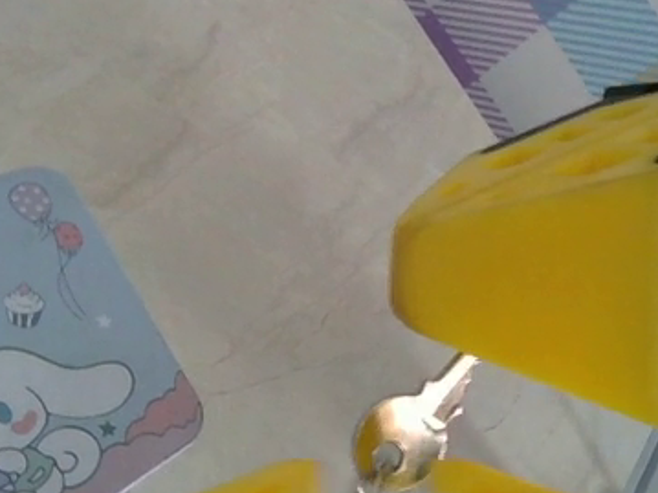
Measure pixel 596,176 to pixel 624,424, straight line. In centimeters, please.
About 57.1 cm, straight-line.
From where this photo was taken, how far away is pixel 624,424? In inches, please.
About 23.4 in.
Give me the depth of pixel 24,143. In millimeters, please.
I'd say 384 mm.
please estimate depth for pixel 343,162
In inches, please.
Roughly 20.7 in from the viewpoint.
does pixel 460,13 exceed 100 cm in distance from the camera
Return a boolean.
false
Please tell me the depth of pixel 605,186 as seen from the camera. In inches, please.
I'd estimate 3.4 in.
